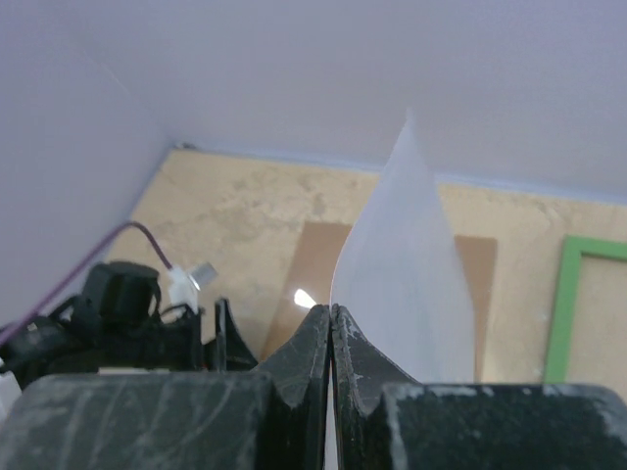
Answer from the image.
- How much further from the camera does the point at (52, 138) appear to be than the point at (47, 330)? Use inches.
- 12.4 inches
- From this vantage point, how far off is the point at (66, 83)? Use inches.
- 29.1 inches
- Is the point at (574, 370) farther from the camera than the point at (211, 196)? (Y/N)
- N
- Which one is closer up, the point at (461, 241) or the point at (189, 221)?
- The point at (461, 241)
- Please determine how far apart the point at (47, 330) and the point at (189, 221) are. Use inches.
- 16.2 inches
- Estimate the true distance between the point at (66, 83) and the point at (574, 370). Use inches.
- 34.5 inches
